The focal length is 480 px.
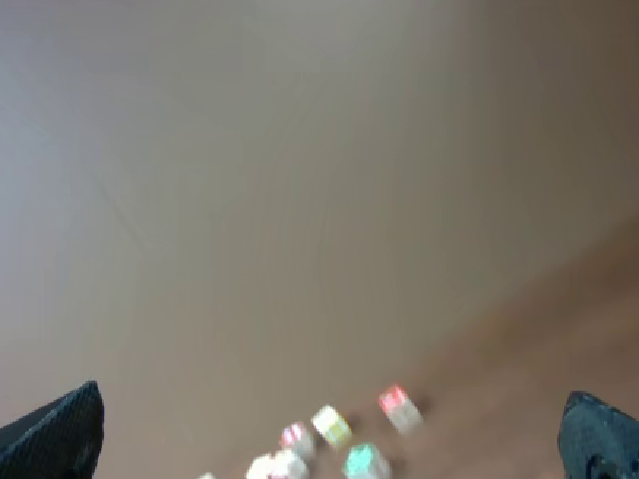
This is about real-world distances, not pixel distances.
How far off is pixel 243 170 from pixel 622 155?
0.472m

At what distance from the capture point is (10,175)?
618mm

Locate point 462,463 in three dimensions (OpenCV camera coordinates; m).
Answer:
(0.125, 0.196, 0.407)

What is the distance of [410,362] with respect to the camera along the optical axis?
0.627 m

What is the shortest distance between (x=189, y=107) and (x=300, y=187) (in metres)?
0.169

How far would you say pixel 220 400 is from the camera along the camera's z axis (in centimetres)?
66.6

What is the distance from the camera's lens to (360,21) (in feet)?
1.838

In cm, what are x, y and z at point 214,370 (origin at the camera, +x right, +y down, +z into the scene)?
(-14.4, 18.1, 65.7)

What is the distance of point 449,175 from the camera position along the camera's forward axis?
59.0 cm

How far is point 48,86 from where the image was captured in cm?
59.6

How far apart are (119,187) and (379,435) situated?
0.440 meters

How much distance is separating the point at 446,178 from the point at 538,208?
12.4 cm

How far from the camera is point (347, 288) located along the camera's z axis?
2.052 ft

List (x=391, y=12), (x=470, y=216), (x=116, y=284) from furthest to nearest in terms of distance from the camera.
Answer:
(x=116, y=284) > (x=470, y=216) > (x=391, y=12)

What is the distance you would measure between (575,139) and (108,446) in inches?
29.86

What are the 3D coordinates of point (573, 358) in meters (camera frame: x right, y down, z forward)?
(0.237, 0.111, 0.432)

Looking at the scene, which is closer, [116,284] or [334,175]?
[334,175]

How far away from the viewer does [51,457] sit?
7.9 centimetres

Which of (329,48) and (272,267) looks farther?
(272,267)

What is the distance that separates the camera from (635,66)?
1.816 feet

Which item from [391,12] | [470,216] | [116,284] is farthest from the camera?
[116,284]

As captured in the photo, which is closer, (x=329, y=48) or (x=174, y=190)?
(x=329, y=48)

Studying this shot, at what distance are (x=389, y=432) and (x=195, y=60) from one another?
19.31 inches
